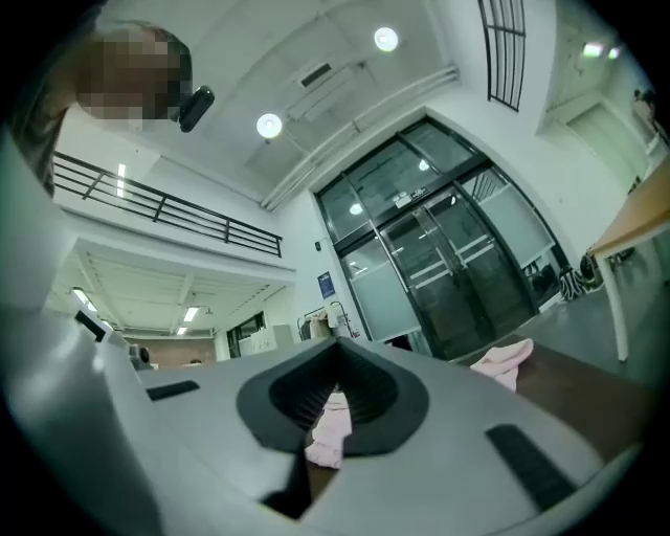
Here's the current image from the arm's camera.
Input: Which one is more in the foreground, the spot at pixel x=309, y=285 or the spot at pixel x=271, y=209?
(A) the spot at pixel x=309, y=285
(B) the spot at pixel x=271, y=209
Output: (A) the spot at pixel x=309, y=285
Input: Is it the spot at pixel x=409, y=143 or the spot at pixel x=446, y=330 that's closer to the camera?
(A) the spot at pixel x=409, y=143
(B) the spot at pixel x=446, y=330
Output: (B) the spot at pixel x=446, y=330
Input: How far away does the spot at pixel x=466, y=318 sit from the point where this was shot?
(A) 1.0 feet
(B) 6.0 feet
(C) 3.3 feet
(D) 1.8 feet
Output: (B) 6.0 feet
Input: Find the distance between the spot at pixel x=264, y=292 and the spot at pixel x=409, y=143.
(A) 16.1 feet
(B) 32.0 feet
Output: (A) 16.1 feet
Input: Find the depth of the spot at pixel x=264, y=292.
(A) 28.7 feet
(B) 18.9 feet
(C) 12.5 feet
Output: (C) 12.5 feet
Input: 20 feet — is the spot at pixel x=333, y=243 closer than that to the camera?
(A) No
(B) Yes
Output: (B) Yes
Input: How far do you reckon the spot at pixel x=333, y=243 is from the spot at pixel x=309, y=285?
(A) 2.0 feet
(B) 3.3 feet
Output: (B) 3.3 feet
